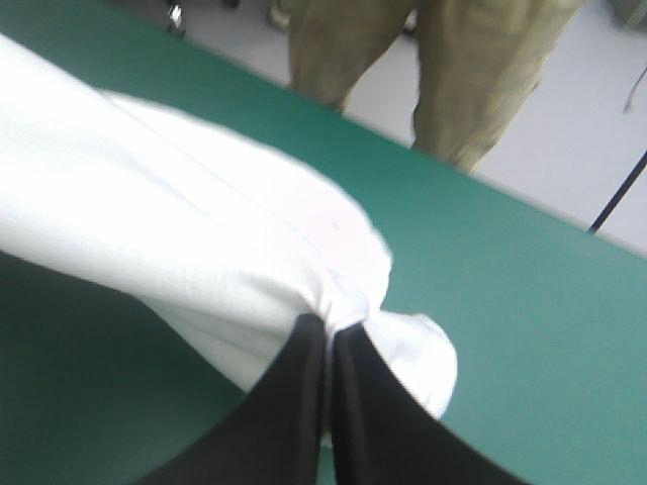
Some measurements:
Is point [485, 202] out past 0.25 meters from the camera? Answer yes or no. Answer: Yes.
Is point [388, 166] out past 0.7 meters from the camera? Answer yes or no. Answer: No.
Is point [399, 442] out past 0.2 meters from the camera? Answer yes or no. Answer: No.
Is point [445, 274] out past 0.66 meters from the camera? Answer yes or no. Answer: No.
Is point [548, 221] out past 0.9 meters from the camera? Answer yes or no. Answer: No.
